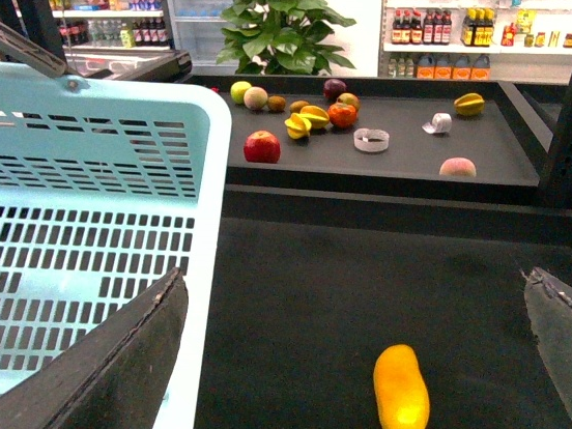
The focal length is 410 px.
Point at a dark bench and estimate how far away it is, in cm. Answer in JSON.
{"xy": [323, 294], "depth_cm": 68.7}
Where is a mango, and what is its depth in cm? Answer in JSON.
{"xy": [401, 388], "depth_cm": 48.9}
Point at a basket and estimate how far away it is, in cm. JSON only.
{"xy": [86, 139], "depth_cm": 38.5}
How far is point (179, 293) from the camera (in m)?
0.096
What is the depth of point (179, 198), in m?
0.489
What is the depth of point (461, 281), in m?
0.709
